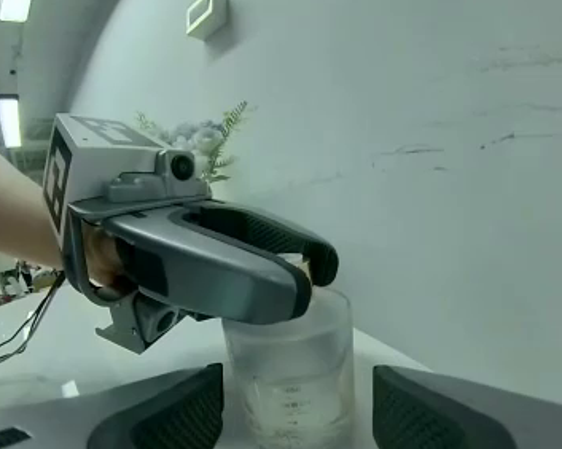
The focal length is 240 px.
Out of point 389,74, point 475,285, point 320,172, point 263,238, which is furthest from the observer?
point 320,172

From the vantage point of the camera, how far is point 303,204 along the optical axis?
1.258 ft

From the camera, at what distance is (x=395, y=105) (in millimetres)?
278

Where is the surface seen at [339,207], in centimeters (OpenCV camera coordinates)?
(8.6, -2.5, 34.4)

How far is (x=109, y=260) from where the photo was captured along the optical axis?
130 millimetres

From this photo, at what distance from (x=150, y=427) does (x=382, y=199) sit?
32.0 centimetres

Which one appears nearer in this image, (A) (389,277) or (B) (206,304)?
(B) (206,304)

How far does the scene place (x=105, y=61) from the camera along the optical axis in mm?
1093

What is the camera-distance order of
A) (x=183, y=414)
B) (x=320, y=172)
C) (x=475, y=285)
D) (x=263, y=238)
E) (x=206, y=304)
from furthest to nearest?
(x=320, y=172), (x=475, y=285), (x=263, y=238), (x=206, y=304), (x=183, y=414)

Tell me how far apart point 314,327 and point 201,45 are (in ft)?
2.211

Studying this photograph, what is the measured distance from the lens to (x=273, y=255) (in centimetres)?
9.7

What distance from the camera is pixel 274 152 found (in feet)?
1.338

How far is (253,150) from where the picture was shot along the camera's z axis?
438mm

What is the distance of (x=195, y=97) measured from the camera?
0.539m

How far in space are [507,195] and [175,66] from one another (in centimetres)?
78.3

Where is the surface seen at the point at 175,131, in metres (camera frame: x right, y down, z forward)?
(-0.180, -0.161, 0.385)

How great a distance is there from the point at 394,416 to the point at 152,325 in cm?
14.9

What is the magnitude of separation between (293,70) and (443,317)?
0.432 metres

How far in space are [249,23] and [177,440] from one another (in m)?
0.596

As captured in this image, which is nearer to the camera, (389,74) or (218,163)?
(389,74)

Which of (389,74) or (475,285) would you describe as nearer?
(475,285)

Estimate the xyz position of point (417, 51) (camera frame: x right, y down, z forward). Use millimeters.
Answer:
(172, -224, 248)

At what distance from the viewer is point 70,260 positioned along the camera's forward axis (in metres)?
0.110
